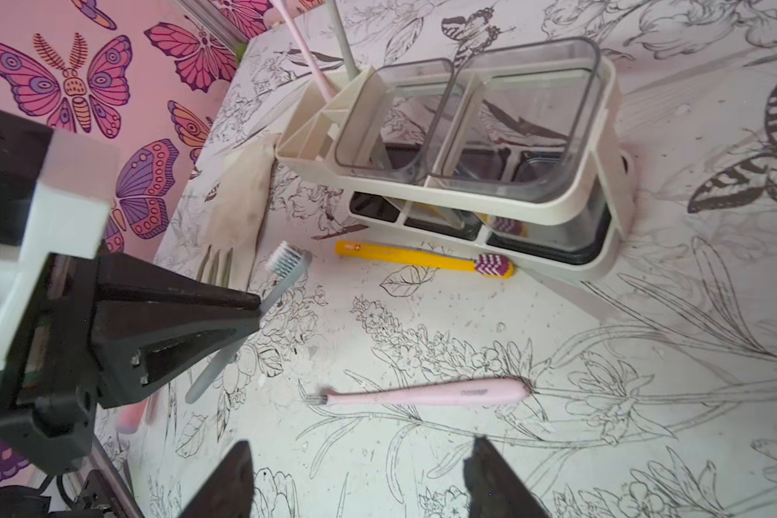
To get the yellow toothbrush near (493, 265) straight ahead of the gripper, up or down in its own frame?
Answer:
down
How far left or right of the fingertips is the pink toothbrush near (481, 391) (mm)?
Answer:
79 mm right
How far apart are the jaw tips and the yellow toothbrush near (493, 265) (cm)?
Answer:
20.3 cm
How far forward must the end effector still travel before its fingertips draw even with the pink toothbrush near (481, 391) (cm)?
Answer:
12.4 cm
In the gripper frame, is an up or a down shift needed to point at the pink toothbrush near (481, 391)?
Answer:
down
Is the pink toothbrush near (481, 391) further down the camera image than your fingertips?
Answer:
no
